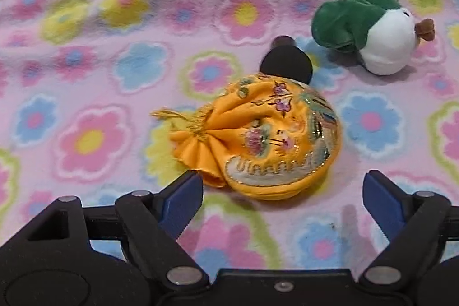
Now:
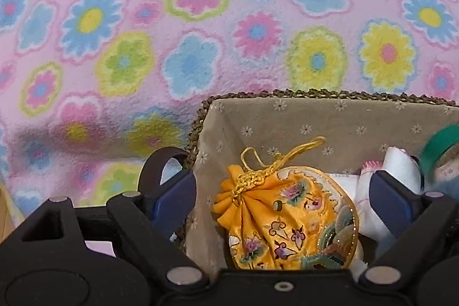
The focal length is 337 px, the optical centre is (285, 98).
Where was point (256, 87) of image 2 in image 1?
out of view
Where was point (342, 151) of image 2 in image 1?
out of view
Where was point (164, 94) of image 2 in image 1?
out of view
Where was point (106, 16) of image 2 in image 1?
out of view
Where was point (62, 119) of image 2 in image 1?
out of view
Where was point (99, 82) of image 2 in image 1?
out of view
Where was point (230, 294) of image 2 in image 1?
on the gripper
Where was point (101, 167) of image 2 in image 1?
out of view
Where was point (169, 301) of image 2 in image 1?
on the gripper
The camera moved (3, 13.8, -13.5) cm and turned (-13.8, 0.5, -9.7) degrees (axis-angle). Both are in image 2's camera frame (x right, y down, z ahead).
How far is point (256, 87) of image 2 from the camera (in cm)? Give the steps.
Same point in image 1: out of view, so can't triangulate
Estimated depth ≈ 25.6 cm
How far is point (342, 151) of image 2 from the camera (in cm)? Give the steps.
Same point in image 1: out of view, so can't triangulate
Estimated depth ≈ 27.6 cm
